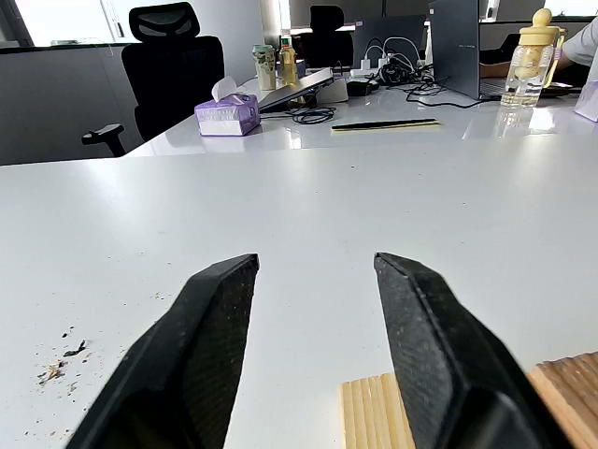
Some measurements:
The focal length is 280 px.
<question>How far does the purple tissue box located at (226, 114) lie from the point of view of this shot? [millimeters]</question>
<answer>around 617 millimetres</answer>
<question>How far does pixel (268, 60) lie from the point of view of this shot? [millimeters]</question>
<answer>around 976 millimetres</answer>
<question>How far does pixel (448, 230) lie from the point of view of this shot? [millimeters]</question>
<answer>around 294 millimetres</answer>
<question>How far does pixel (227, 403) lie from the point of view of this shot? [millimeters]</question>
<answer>around 72 millimetres</answer>
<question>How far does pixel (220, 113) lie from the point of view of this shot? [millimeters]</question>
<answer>around 623 millimetres</answer>
